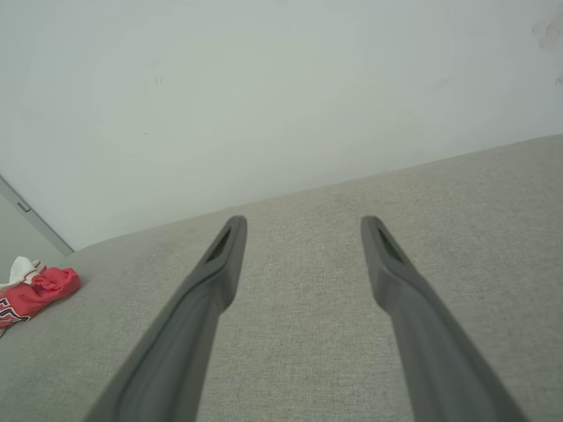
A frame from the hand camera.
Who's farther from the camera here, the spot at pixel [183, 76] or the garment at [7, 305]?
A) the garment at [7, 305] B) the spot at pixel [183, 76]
B
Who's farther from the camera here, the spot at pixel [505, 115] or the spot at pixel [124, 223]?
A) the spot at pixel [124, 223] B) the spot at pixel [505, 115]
A
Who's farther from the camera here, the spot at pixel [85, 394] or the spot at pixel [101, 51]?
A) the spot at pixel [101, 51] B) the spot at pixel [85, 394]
A
